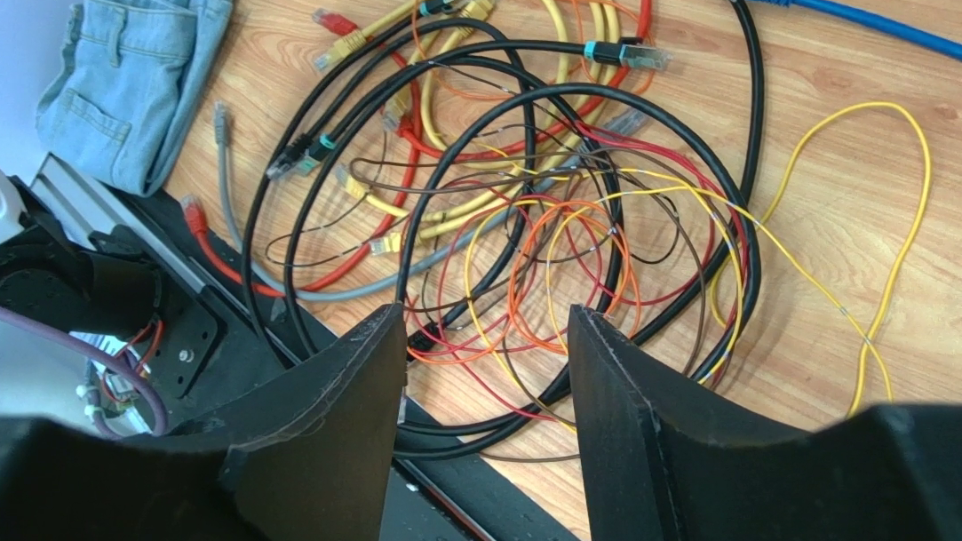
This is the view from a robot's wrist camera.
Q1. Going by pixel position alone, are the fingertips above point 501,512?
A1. Yes

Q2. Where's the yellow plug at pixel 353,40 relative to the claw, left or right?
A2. Left

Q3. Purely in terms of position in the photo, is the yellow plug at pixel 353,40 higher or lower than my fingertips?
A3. Higher

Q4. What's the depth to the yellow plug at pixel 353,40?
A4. 433 millimeters

